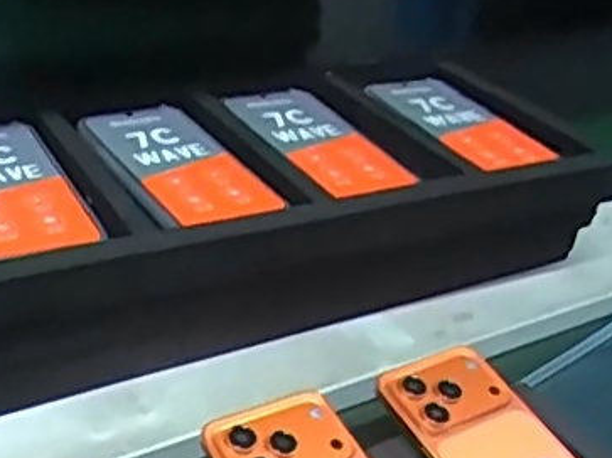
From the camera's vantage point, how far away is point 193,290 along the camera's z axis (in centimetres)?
55.7

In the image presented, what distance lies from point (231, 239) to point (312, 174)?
0.092 metres

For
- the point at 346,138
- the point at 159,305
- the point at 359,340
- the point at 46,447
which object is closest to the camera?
the point at 46,447

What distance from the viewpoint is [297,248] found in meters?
0.572

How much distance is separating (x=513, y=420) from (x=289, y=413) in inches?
5.32

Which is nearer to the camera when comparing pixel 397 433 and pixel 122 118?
pixel 397 433

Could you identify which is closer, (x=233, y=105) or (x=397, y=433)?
(x=397, y=433)

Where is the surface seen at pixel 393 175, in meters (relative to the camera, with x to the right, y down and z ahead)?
(0.058, -0.036, 0.643)

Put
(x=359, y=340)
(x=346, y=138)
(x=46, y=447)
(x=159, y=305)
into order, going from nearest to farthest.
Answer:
1. (x=46, y=447)
2. (x=159, y=305)
3. (x=359, y=340)
4. (x=346, y=138)

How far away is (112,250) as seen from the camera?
1.705ft

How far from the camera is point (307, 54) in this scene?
177.5 cm

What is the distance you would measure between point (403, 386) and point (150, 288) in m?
0.153

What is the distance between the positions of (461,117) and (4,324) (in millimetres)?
411

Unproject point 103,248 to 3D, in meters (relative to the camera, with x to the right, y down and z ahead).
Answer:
(-0.112, 0.011, 0.521)

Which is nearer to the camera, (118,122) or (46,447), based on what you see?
(46,447)

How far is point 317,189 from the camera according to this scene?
593 mm

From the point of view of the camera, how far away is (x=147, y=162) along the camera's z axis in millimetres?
621

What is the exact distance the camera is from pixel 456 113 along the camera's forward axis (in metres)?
0.768

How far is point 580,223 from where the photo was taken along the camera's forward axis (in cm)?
72.5

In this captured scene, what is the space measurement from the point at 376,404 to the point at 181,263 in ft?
0.449

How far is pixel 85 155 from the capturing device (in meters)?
0.613

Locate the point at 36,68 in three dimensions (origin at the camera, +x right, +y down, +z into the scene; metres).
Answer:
(-0.502, -0.300, 1.752)

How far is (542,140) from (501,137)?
0.030 meters
